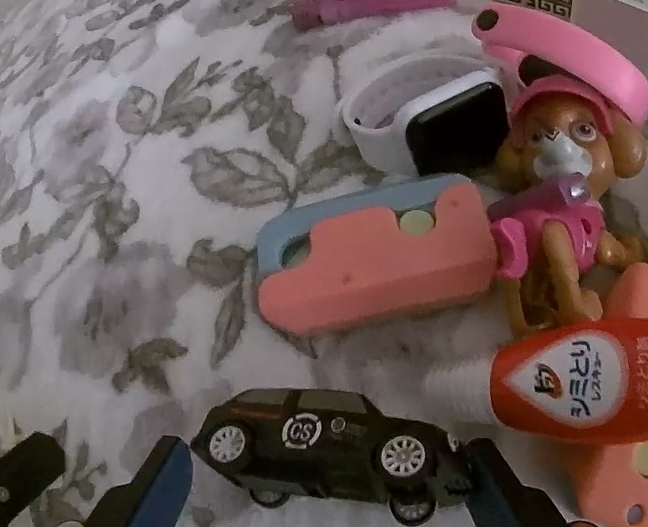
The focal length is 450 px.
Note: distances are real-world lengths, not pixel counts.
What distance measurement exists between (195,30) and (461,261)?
21.6cm

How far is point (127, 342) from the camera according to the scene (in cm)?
16.5

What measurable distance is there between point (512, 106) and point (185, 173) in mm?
136

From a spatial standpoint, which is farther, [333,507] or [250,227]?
[250,227]

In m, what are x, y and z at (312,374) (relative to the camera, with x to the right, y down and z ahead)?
(-0.004, 0.035, 0.137)

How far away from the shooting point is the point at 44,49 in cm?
33.8

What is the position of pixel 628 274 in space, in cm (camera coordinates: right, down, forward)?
(8.2, 0.0, 10.1)

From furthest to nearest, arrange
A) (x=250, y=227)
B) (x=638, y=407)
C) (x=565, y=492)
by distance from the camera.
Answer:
(x=250, y=227) → (x=565, y=492) → (x=638, y=407)

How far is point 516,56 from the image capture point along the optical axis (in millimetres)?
127

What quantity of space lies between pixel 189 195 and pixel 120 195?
0.145 feet

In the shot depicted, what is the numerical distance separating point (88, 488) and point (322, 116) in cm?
18.0

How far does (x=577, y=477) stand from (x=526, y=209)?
0.069m

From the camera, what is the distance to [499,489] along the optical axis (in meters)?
0.078

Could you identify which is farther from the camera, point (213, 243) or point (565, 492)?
point (213, 243)

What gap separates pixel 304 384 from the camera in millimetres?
136

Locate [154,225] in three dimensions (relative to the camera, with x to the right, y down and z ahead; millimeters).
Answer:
(-73, -18, 184)

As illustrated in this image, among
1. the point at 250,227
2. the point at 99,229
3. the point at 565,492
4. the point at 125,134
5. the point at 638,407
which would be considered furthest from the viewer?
the point at 125,134

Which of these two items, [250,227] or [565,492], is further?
[250,227]

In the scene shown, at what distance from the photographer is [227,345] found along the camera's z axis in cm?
15.0

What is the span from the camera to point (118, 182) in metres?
0.204

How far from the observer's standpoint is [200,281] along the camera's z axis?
0.164 m

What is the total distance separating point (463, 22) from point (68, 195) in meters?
0.218

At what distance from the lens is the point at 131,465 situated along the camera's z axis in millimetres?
144
